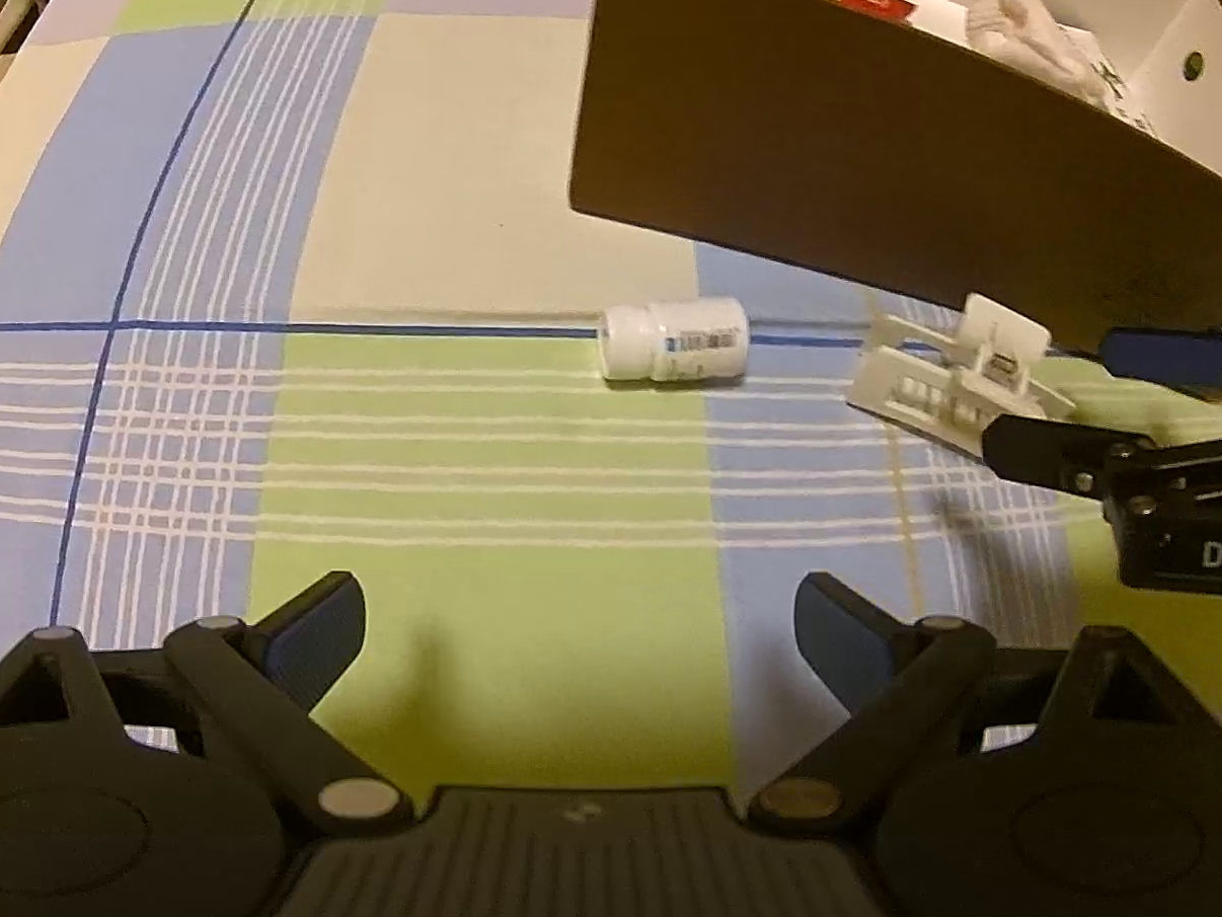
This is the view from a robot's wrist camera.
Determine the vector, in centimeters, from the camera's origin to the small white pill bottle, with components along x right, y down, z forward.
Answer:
(2.7, -1.9, 24.1)
